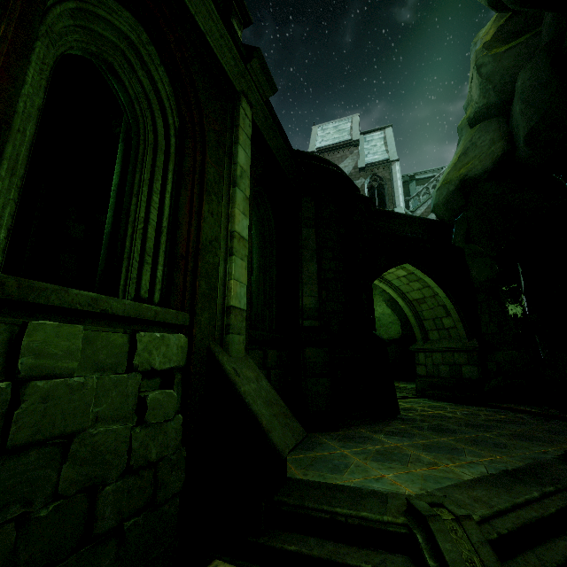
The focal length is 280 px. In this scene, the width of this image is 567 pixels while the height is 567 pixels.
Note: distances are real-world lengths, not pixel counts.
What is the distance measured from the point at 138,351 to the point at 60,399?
0.84m

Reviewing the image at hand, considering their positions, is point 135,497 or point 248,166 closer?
point 135,497

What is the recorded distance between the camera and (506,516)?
3236 millimetres

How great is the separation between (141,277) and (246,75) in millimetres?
4277

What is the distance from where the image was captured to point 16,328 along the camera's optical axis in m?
2.10

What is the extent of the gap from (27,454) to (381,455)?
5.07 m

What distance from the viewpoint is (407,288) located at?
15.2 meters

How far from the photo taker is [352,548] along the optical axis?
3.01 m

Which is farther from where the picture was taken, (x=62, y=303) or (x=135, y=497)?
(x=135, y=497)

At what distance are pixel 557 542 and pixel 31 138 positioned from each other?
690 cm

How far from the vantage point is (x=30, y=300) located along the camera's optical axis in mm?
2129

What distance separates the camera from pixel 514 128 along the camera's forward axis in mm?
9609

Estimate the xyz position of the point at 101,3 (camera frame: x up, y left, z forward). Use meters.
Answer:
(3.22, 2.09, 3.25)

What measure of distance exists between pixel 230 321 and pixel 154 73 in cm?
367

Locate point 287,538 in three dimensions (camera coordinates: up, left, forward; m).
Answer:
(-2.87, -0.04, 3.20)

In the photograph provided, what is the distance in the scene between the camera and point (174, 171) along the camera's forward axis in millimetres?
4176

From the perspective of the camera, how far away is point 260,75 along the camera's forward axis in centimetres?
547

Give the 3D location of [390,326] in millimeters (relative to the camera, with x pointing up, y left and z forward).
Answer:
(-2496, -6202, 16469)

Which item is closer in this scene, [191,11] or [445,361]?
[191,11]

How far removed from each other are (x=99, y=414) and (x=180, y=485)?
56.1 inches

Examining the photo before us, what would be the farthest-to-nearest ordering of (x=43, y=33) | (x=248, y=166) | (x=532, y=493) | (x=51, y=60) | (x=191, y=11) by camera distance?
(x=248, y=166) → (x=191, y=11) → (x=532, y=493) → (x=51, y=60) → (x=43, y=33)

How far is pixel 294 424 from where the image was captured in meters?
4.07

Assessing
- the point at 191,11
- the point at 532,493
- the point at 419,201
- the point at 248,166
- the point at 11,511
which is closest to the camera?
the point at 11,511
